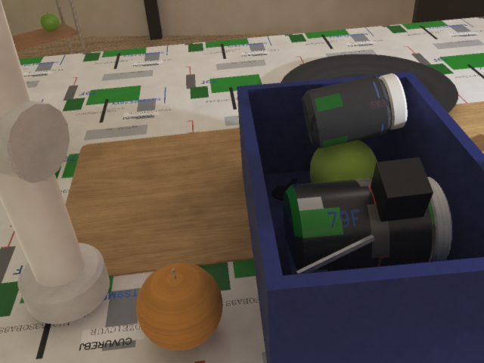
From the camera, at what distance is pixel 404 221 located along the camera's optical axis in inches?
16.30

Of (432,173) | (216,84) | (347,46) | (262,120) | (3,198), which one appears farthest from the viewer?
(347,46)

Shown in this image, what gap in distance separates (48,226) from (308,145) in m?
0.315

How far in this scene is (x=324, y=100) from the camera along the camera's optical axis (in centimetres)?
47.8

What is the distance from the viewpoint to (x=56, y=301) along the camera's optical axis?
425 mm

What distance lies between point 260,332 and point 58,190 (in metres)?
0.210

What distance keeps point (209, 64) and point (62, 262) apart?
0.578 m

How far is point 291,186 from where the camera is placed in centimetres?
44.9

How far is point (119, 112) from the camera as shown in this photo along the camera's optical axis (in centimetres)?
77.9

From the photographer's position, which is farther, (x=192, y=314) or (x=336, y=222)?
(x=336, y=222)

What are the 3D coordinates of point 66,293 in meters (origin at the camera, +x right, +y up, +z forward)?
(-0.154, -0.098, 0.427)

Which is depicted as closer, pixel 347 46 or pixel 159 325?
pixel 159 325

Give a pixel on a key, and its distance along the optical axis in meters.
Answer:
[280, 190], 0.578 meters

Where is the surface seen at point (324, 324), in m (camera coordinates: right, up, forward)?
(0.056, -0.097, 0.332)

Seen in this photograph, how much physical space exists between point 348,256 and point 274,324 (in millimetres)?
117

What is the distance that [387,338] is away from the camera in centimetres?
34.6

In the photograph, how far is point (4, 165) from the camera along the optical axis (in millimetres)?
340

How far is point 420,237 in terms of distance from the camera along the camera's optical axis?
0.415m
